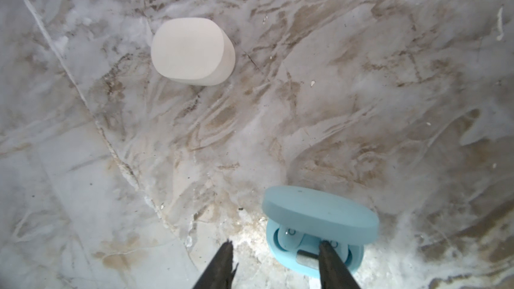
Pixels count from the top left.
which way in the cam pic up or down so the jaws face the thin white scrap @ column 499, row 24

That's a move up.

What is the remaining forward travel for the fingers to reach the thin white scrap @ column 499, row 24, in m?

0.071 meters in the pointing direction.

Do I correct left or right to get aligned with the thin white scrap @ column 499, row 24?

That's right.

